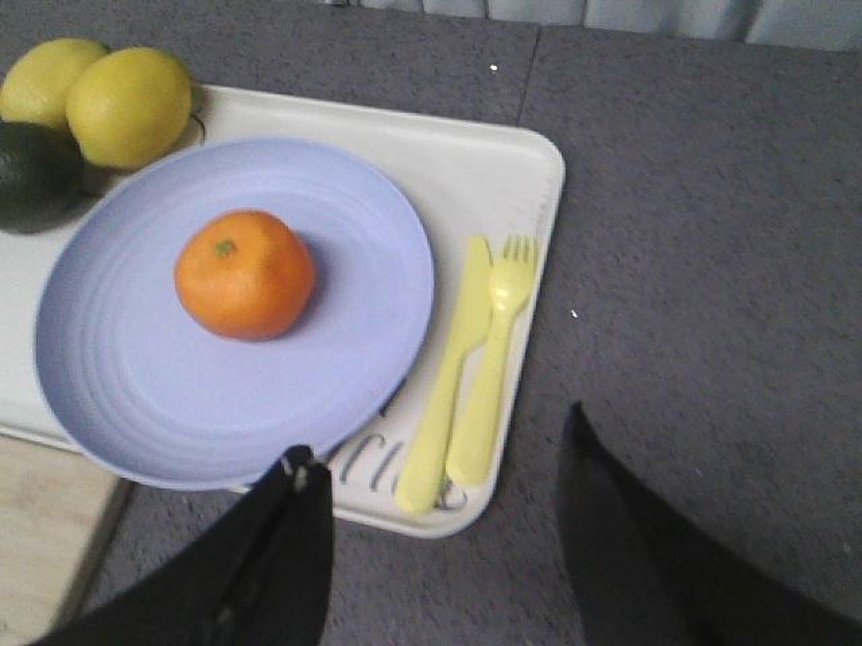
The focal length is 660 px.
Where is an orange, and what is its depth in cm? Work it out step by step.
Location: (244, 272)
Edge pixels: (199, 230), (292, 323)
Apparent span = √((292 - 199)² + (323 - 230)²) = 132 px
Physical span ≈ 6.8 cm
Distance from the camera = focal length × physical span / apparent span = 660 × 6.8 / 132 = 34.0 cm
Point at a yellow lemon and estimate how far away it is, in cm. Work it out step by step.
Location: (129, 101)
Edge pixels: (75, 135), (189, 78)
Apparent span = √((189 - 75)² + (135 - 78)²) = 127 px
Physical span ≈ 8.2 cm
Distance from the camera = focal length × physical span / apparent span = 660 × 8.2 / 127 = 42.6 cm
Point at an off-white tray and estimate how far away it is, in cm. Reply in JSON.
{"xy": [474, 178], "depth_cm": 42.2}
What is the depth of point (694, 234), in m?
0.397
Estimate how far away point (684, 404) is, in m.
0.353
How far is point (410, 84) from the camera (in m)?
0.465
